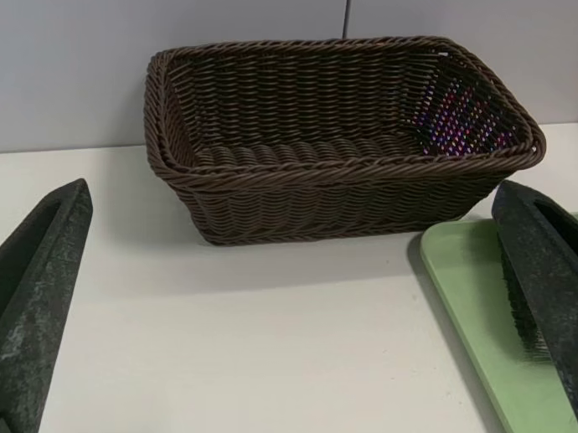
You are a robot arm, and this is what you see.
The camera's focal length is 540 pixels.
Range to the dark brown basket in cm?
Around 56 cm.
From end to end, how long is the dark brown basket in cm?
Around 29 cm.
